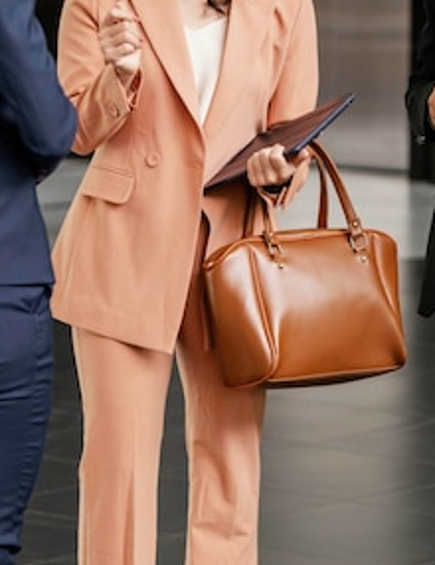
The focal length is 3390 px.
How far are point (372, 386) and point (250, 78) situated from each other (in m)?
5.64

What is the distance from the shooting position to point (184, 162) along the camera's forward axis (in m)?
6.21

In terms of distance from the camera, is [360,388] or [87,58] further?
[360,388]

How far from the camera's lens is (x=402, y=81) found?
19.9 metres

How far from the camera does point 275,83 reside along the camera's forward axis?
21.0 feet

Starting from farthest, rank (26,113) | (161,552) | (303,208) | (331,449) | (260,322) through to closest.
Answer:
(303,208) → (331,449) → (161,552) → (260,322) → (26,113)

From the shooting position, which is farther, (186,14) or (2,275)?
(186,14)

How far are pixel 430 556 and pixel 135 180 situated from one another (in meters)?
2.52

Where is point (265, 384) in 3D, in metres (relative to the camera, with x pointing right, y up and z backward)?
(0.09, -0.19, -6.25)

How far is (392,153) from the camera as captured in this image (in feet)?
66.0

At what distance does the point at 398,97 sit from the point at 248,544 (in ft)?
44.5

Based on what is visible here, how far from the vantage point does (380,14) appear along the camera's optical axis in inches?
789

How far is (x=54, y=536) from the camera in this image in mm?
8746

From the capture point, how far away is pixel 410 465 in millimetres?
10015

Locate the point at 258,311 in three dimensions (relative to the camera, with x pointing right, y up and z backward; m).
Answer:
(0.07, -0.05, -6.16)

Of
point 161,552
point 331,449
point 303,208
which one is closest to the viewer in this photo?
point 161,552

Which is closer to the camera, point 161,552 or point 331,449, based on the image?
point 161,552

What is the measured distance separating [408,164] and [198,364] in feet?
44.7

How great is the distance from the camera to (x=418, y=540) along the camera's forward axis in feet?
28.6

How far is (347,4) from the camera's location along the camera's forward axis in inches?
796

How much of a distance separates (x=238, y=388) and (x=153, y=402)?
16cm

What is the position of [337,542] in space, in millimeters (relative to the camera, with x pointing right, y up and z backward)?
(306, -664, -8664)

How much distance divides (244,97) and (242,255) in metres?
0.32
